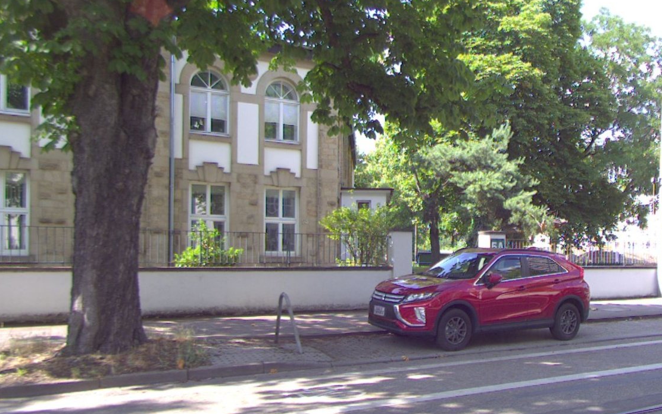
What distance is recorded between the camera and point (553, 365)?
7674mm

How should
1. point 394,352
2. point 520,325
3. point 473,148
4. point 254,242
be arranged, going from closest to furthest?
point 394,352 → point 520,325 → point 254,242 → point 473,148

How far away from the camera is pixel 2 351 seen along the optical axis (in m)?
7.94

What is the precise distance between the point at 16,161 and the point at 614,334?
51.1ft

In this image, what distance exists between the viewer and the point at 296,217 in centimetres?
2016

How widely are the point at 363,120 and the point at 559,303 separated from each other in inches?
222

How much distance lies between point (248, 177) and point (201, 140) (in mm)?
1801

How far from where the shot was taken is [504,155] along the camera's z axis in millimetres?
26641

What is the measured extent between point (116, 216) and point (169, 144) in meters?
10.8

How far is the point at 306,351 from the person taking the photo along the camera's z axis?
8719 mm

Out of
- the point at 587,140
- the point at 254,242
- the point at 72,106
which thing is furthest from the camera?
the point at 587,140

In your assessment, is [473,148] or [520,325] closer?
[520,325]

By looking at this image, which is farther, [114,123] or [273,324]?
[273,324]

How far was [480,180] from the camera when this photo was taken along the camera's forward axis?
2115 centimetres

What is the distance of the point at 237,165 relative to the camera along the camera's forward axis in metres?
19.4

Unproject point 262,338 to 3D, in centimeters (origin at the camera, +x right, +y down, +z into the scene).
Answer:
(-111, 209, 968)

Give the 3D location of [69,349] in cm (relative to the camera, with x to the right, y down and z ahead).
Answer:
(-329, 174, 766)

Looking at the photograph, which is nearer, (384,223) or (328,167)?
(384,223)

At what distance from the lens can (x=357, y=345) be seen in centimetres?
936

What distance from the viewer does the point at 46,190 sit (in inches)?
671

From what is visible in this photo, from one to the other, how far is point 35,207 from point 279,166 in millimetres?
7161

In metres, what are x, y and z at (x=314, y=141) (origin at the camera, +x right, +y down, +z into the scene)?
(-0.54, -2.14, 20.56)

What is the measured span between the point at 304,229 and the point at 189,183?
3.97 metres
